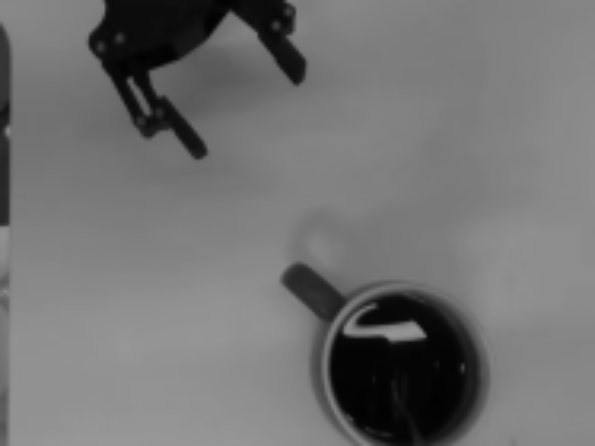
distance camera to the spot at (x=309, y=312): 35 centimetres
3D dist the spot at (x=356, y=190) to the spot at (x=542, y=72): 15 centimetres
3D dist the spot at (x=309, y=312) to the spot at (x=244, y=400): 6 centimetres
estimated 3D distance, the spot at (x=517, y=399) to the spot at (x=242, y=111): 25 centimetres
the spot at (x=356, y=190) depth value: 36 centimetres
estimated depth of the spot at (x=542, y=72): 38 centimetres
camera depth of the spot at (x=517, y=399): 33 centimetres
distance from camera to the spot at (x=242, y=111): 38 centimetres
